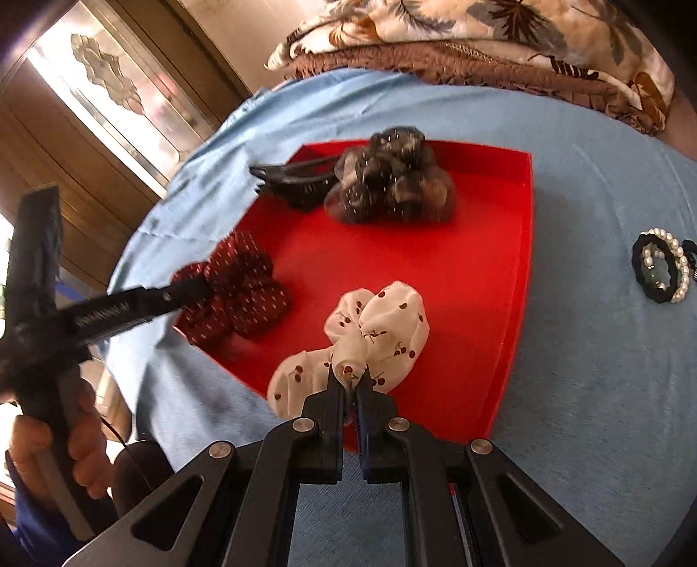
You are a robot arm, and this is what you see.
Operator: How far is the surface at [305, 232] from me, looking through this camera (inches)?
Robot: 9.3 inches
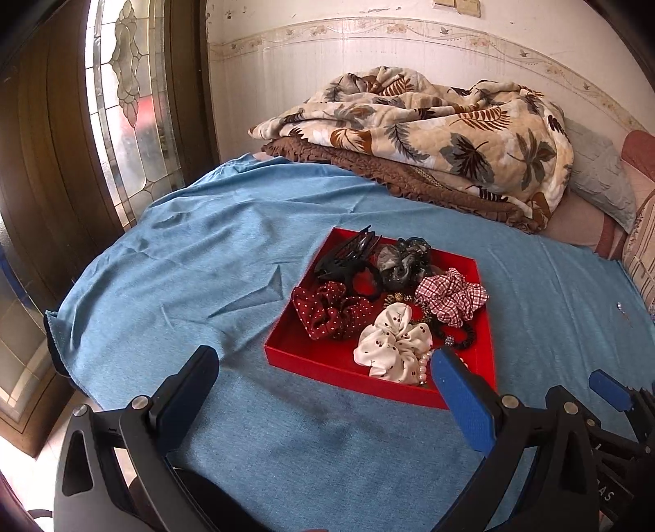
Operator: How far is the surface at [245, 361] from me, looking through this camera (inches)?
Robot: 9.7 inches
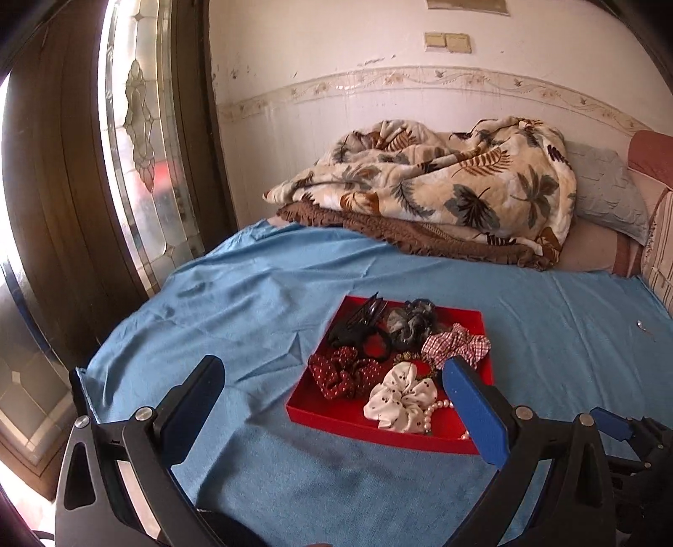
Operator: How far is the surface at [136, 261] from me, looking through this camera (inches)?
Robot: 30.1 inches
